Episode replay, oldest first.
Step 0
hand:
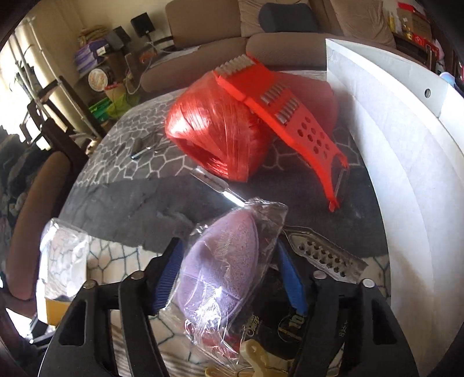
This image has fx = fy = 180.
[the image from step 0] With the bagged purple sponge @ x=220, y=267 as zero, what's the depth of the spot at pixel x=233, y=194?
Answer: 57 mm.
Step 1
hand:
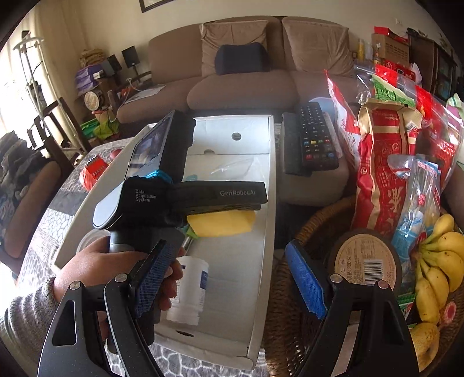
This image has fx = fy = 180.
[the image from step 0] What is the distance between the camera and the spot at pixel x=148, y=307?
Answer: 61 mm.
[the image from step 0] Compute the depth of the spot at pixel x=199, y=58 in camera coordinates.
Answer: 683 mm.
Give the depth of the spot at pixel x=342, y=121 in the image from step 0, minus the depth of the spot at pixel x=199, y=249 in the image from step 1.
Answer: -83 mm.
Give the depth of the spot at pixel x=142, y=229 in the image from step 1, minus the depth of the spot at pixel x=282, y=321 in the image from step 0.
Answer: 36 mm.
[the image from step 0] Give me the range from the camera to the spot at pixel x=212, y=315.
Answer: 91 mm.
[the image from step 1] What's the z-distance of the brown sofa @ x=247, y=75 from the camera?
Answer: 957 mm.
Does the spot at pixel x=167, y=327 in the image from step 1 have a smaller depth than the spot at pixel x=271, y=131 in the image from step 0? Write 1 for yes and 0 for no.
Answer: 0
